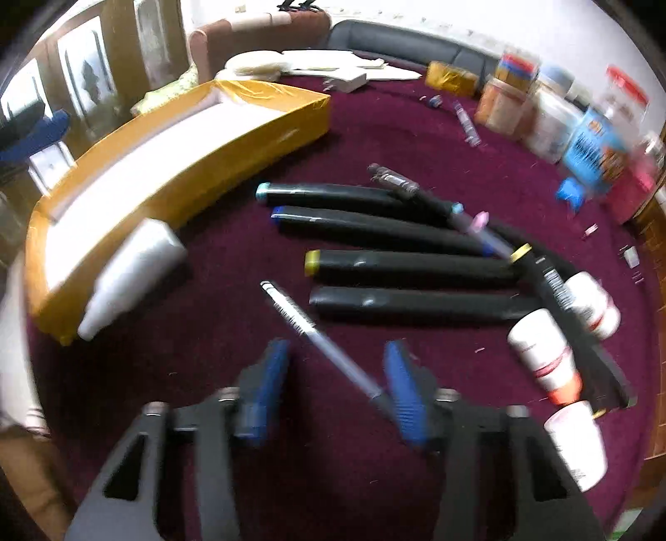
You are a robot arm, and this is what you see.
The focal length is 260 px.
Prompt: Find the distance between pixel (419, 464) and the camera. Give it in metres. Roughly is fine. Tell me briefly.
Response: The range from the camera to pixel (419, 464) is 0.10 metres.

Prompt: Tell me how far into the scene pixel (400, 455) sits, measured from the camera. Give it in metres. Roughly is fine. Tell me briefly.
Response: The distance from the camera to pixel (400, 455) is 0.10 metres.

Prompt: What's the camera-distance offset of pixel (272, 132) beyond pixel (461, 373), in metres? Roughly is fine. Tell me briefly.
Response: Seen from the camera, pixel (272, 132) lies further off than pixel (461, 373) by about 0.05 metres.

Prompt: Using depth, how far is pixel (461, 373) from pixel (303, 342), in metres? Roughly is fine. Tell me briefly.
Response: The estimated distance from pixel (303, 342) to pixel (461, 373) is 0.09 metres.

Prompt: In the actual world, pixel (272, 132) is how far from pixel (309, 373), in metres? Roughly is fine. Tell me briefly.
Response: The segment joining pixel (272, 132) and pixel (309, 373) has a length of 0.17 metres.

